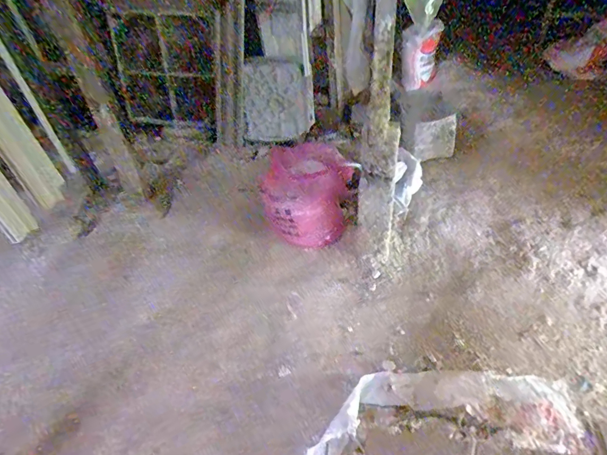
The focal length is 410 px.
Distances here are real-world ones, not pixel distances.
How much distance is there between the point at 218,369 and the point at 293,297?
41.4cm

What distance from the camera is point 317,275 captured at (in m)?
1.751

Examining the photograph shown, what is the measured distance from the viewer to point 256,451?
128.3 centimetres

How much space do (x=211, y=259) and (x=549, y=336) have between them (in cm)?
136.1

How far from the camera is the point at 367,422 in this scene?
1304 millimetres

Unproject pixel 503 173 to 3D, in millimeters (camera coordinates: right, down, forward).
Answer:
(1056, -287, 2069)

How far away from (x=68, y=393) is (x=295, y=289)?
0.861 m

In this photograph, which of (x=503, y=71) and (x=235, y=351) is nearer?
(x=235, y=351)

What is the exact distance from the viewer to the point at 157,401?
140.2 cm

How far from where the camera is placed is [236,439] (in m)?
1.313

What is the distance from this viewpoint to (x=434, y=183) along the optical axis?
204.5 cm

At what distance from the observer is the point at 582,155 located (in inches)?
84.60

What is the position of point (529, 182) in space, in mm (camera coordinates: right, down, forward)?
(1168, -231, 2017)

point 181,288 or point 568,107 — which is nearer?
point 181,288

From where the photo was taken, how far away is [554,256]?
1699 millimetres

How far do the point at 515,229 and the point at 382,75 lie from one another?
1.031 metres

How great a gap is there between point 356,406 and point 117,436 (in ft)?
2.500

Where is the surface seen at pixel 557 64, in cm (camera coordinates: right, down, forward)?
(154.5, -99.3, 236.6)

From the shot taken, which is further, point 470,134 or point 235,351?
point 470,134

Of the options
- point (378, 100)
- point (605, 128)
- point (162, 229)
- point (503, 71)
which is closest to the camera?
point (378, 100)

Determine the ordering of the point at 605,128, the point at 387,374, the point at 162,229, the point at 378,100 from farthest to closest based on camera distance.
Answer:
the point at 605,128, the point at 162,229, the point at 387,374, the point at 378,100

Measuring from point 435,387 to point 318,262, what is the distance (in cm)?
69.8

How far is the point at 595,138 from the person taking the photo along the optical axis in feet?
7.129
